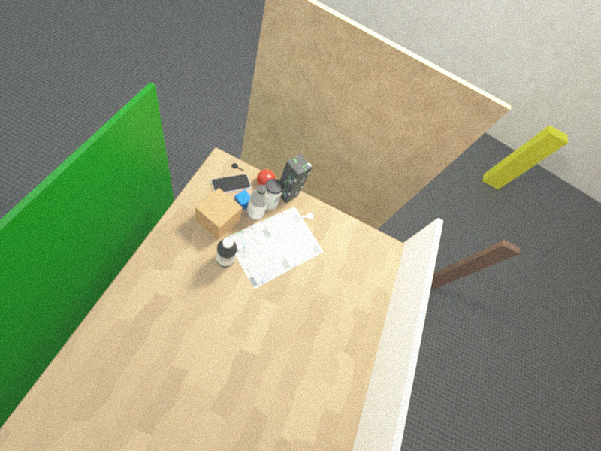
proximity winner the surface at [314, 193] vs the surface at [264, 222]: The surface at [264, 222].
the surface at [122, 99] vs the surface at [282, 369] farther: The surface at [122, 99].
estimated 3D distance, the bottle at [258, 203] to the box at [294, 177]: 6.2 in.
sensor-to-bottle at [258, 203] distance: 42.3 in.
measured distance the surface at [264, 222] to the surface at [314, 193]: 27.5 in.
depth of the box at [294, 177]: 43.4 in.
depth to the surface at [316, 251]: 47.0 in.
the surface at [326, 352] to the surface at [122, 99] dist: 92.4 in.
